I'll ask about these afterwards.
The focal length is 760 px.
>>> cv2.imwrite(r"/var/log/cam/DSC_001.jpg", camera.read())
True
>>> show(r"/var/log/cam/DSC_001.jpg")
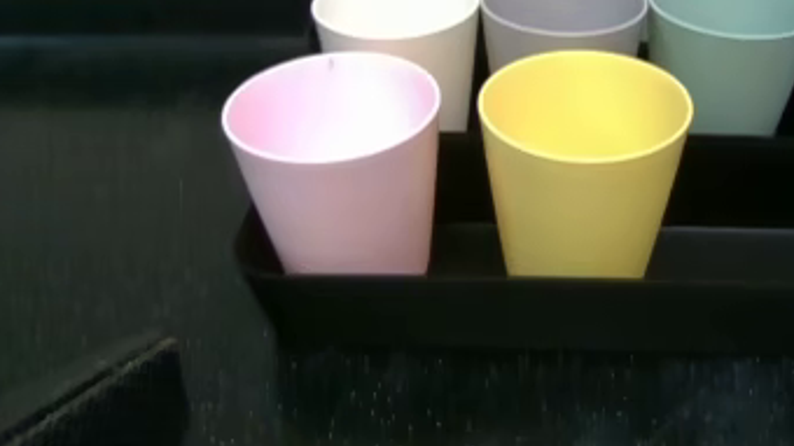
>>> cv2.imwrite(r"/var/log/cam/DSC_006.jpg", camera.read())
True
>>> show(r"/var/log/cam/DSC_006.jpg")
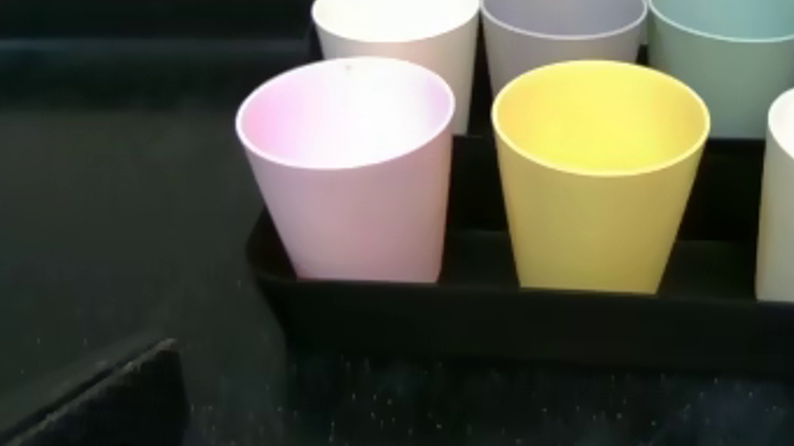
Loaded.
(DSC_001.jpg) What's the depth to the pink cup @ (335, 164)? 0.25 metres.
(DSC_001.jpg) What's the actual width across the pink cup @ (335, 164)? 0.07 metres.
